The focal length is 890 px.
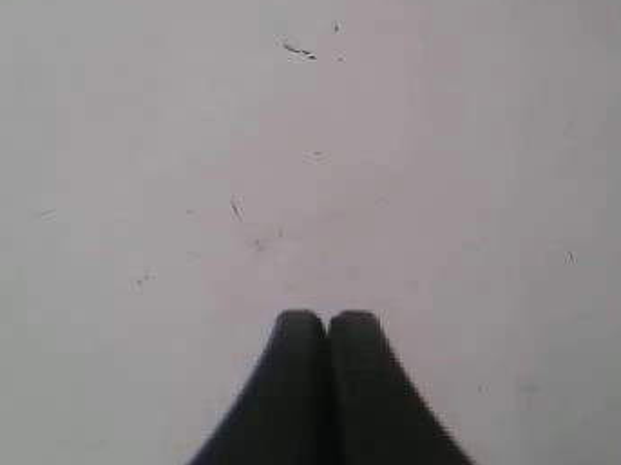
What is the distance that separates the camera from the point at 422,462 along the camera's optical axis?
8.3 centimetres

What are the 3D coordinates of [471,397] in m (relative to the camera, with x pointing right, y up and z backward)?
(0.040, -0.040, -0.225)

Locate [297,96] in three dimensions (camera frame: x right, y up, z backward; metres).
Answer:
(-0.004, 0.045, -0.293)

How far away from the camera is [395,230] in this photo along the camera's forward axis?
25.7 centimetres

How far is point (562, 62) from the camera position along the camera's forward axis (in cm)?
28.6

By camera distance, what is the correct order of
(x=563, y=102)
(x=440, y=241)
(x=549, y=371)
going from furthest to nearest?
(x=563, y=102)
(x=440, y=241)
(x=549, y=371)

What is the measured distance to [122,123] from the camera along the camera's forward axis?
29.8cm

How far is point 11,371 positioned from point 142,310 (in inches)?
1.48

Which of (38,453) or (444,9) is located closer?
(38,453)

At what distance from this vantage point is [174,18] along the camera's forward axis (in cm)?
32.6

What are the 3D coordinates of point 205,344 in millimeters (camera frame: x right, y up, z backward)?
(-28, -30, -244)

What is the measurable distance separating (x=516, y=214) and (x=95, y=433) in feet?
0.42

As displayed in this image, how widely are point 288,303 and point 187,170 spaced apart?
61 millimetres

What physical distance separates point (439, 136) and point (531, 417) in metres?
0.09

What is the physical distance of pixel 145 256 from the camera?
265 millimetres

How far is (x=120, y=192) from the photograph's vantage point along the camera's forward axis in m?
0.28

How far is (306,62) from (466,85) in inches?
2.19

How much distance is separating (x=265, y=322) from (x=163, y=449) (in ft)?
0.14

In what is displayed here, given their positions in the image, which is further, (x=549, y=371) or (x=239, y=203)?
(x=239, y=203)

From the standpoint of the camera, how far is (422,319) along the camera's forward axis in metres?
0.24

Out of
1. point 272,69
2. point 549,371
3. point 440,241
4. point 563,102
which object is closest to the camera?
point 549,371

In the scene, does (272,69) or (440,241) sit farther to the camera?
(272,69)

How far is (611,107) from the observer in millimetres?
272
